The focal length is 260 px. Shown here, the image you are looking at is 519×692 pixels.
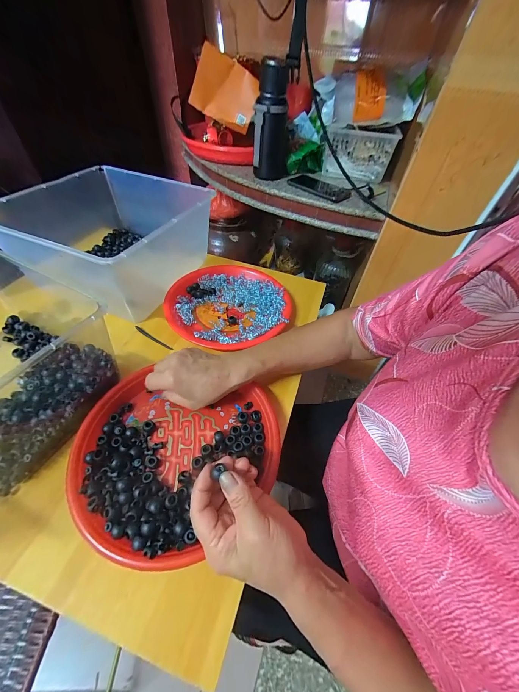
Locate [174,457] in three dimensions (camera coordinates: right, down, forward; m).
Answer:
(-0.106, 0.139, 0.324)

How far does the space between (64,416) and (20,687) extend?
333mm

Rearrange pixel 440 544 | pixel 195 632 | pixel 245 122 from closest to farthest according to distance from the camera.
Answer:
pixel 440 544, pixel 195 632, pixel 245 122

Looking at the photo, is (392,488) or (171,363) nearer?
(392,488)

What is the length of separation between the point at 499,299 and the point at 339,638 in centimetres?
28.5

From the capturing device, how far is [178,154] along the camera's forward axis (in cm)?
110.5

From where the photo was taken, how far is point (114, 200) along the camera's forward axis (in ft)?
1.962

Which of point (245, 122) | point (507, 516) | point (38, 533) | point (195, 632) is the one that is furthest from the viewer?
point (245, 122)

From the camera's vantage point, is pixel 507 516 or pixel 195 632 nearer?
pixel 507 516

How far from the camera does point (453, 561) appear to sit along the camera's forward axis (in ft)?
0.526

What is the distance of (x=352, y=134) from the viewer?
72.5 centimetres

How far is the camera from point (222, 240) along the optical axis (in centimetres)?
112.5

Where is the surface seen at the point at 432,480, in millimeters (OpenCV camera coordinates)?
(123, 95, 184)

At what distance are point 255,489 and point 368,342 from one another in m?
0.222

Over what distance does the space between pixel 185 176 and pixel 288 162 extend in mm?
699

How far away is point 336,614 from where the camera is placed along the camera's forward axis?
21.1 cm

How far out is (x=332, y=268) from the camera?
1074mm

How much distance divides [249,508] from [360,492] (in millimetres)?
97

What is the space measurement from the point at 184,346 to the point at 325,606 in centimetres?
36.1

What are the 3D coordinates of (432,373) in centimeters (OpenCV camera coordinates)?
(13.3, 2.1, 20.0)

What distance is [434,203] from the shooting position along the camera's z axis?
547mm

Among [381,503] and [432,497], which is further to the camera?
[381,503]

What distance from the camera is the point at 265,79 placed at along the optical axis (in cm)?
60.5
